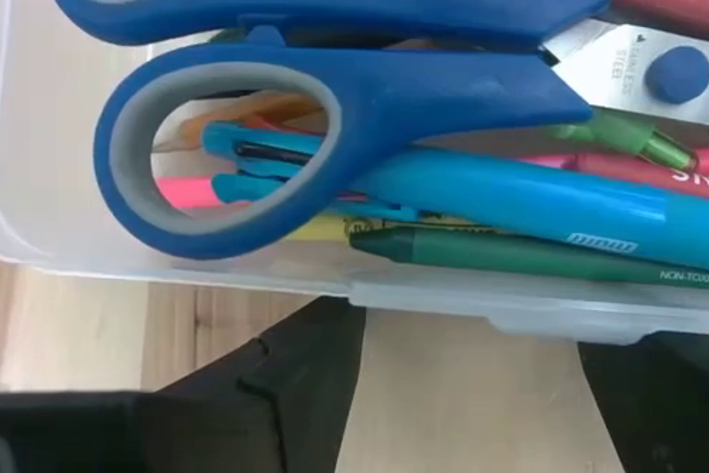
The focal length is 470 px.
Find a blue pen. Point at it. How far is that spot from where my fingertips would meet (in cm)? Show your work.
Where the fingertips would meet: pixel (469, 299), depth: about 10.9 cm
Blue pen: pixel (581, 209), depth: about 7.1 cm
Forward = object depth - fingertip depth = 7.1 - 10.9 = -3.8 cm
Right of the fingertips: about 1.3 cm
Down from the fingertips: about -2.0 cm
Straight-line distance = sqrt(forward^2 + right^2 + down^2) = sqrt((-3.8)^2 + 1.3^2 + (-2.0)^2) = 4.5 cm
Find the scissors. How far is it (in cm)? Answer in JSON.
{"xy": [576, 63], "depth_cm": 7.1}
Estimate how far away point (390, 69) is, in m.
0.065
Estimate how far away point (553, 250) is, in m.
0.081
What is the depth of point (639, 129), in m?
0.075
